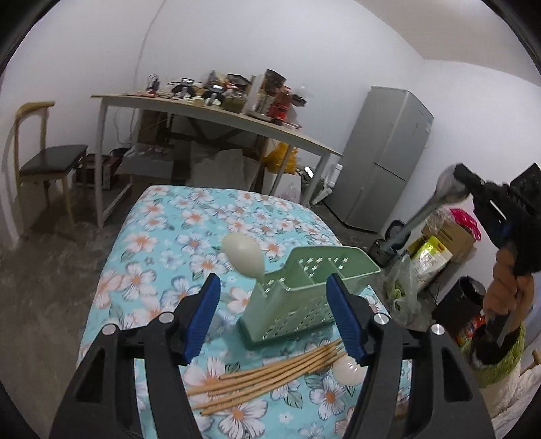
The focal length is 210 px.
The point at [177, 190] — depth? Somewhere near 20.4 in.
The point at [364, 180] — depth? Somewhere near 73.1 in.
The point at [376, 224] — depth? Somewhere near 85.7 in.
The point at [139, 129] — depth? Somewhere near 43.1 in.
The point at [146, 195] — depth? Somewhere near 18.1 in.
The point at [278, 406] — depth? Somewhere near 7.3 in.
